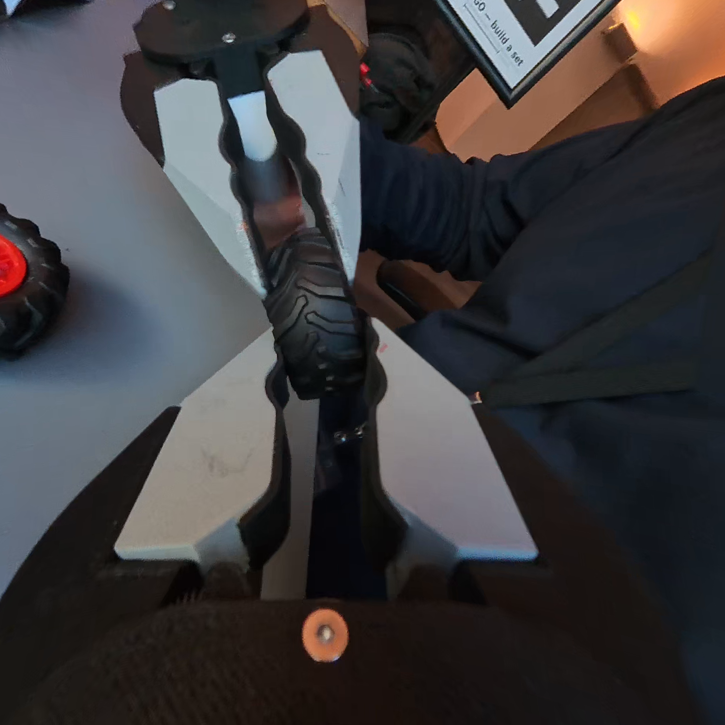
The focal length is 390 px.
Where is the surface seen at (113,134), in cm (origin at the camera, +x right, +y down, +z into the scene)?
(-14.6, -13.3, 21.5)

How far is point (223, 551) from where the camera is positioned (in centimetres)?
6.4

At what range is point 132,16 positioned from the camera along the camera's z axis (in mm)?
302

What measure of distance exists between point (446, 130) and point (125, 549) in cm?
530.2

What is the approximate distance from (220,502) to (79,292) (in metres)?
0.135

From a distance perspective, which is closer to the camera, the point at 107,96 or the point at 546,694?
the point at 546,694

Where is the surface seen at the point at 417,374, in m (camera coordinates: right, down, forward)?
(0.014, 0.003, 0.107)

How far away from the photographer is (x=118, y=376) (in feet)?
0.475

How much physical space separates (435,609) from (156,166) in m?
0.267

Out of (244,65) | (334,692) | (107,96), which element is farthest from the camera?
(107,96)

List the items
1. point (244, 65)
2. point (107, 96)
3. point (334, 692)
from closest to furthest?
1. point (334, 692)
2. point (244, 65)
3. point (107, 96)

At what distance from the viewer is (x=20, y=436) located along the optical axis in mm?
113

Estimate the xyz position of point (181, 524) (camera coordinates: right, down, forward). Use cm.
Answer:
(-3.2, 2.8, 6.5)

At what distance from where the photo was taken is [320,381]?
0.119 metres

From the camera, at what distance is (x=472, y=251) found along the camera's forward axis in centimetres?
41.5

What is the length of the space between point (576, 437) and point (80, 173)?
29.4cm

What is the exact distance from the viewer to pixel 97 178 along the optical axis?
0.189 meters

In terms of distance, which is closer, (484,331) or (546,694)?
(546,694)

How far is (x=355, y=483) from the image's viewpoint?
0.222 m

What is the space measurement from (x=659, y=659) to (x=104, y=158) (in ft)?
0.901

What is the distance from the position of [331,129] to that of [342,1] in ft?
3.005

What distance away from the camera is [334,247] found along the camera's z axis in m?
0.122
